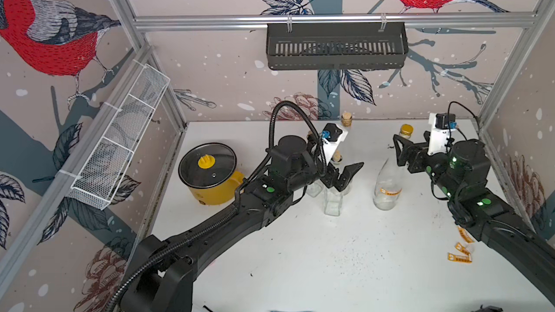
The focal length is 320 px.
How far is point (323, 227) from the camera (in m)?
0.960
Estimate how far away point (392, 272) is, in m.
0.873
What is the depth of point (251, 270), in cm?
87.2
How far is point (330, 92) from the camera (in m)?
1.183
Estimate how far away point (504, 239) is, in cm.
52.3
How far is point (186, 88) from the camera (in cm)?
115.5
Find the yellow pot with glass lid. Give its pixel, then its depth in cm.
(209, 172), 92.4 cm
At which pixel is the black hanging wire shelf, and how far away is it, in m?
(287, 49), 0.949 m
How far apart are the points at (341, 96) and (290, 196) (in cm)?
65.8
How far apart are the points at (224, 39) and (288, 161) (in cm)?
62.1
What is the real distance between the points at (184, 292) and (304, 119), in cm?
36.5
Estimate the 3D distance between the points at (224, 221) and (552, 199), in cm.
90.0
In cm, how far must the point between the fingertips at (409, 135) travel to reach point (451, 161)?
19.3
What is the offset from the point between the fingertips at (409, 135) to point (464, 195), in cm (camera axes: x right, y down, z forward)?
4.9, 12.0, -18.4
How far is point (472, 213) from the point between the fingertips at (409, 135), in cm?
26.3
